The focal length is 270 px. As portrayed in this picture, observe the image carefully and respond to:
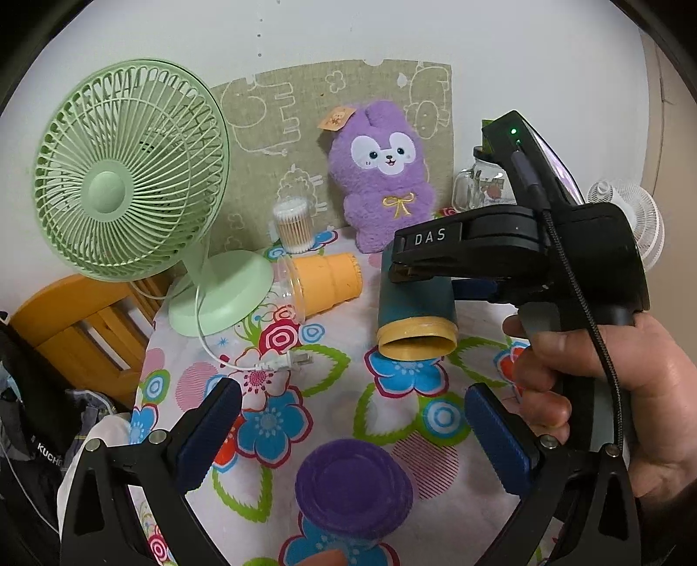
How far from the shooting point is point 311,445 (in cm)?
19.5

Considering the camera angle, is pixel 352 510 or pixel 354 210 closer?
pixel 352 510

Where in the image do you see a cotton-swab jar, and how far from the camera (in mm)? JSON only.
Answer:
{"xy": [295, 224], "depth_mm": 370}

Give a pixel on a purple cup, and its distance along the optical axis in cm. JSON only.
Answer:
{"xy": [353, 492], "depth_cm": 10.3}

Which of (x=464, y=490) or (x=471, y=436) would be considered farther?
(x=471, y=436)

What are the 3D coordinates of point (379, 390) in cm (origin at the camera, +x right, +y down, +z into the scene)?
(2.5, 7.5, 22.6)

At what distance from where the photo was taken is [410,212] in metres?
0.34

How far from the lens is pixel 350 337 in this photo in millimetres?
273

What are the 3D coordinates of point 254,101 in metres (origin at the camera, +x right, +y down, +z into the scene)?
(-0.135, -0.283, 0.278)

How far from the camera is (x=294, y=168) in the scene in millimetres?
363

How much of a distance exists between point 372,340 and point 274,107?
34.1cm

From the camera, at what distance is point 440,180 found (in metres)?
0.43

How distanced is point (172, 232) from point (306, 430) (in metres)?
0.21

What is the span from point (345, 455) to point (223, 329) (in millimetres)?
246

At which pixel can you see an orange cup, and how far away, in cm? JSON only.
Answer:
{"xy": [324, 283], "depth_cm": 26.6}

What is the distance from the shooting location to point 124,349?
0.43 m

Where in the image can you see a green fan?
(130, 174)

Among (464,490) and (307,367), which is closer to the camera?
(464,490)

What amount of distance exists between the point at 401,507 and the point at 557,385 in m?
0.09

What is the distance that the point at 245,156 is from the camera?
1.075ft

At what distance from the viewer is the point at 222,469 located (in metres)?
0.18

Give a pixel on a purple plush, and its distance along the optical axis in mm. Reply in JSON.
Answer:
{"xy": [383, 174], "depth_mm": 315}
